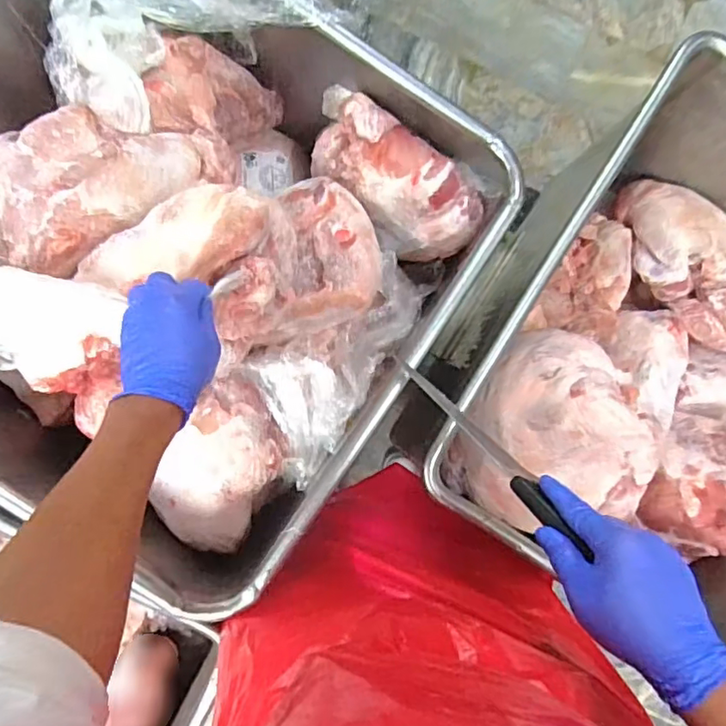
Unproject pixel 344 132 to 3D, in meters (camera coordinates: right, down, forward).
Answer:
(-0.024, -0.300, 0.733)

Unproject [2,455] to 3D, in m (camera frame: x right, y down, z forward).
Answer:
(-0.515, 0.132, 0.805)

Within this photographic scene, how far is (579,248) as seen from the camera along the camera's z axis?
90.1cm

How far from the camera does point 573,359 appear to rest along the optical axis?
0.736 m

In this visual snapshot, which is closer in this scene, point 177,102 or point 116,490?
point 116,490

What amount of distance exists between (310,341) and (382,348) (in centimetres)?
11.2

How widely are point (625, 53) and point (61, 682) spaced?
1.558 metres

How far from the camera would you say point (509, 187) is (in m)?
0.674

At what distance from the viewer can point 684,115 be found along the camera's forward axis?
0.796 metres

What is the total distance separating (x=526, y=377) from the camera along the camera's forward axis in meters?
0.749

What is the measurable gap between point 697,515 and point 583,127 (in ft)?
2.945

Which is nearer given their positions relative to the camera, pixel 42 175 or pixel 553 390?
pixel 42 175

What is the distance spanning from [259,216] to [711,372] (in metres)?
0.869

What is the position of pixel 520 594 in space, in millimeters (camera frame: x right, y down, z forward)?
(169, 248, 605)

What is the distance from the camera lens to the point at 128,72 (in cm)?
66.4

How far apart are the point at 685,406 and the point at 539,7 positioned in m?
0.921

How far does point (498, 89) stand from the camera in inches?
50.77

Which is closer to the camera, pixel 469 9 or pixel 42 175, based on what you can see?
pixel 42 175

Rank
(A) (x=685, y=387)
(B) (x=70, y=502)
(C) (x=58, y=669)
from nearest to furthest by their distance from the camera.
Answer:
(C) (x=58, y=669) → (B) (x=70, y=502) → (A) (x=685, y=387)

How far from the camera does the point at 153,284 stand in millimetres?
513

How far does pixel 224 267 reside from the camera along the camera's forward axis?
1.961ft

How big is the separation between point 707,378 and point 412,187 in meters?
0.671

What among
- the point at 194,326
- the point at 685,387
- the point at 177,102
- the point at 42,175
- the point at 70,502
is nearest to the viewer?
the point at 70,502
